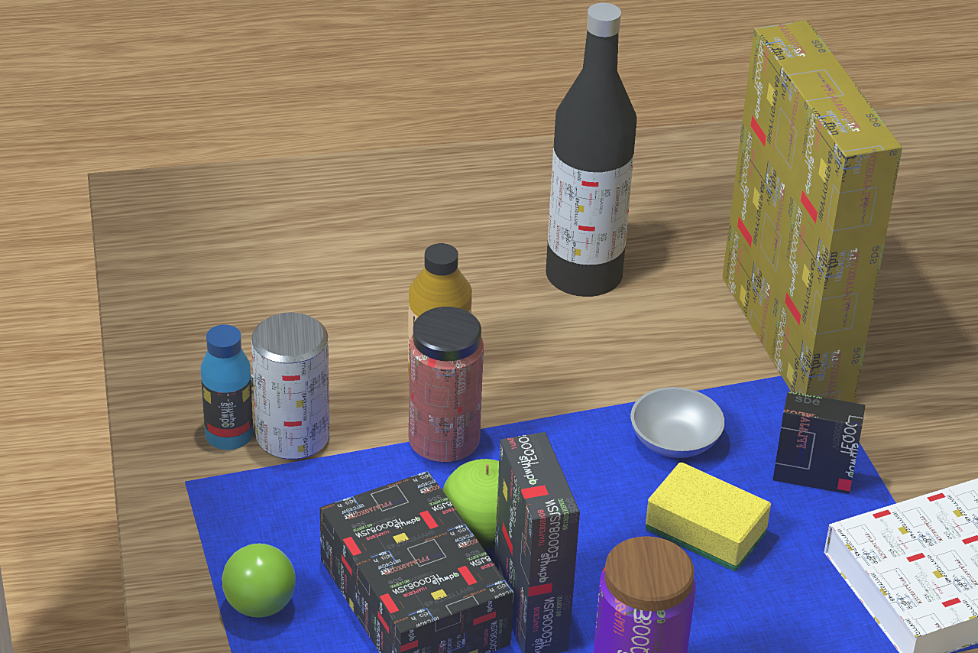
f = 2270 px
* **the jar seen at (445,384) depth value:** 2.0 metres
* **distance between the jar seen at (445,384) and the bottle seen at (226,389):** 0.2 metres
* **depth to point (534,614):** 1.8 metres
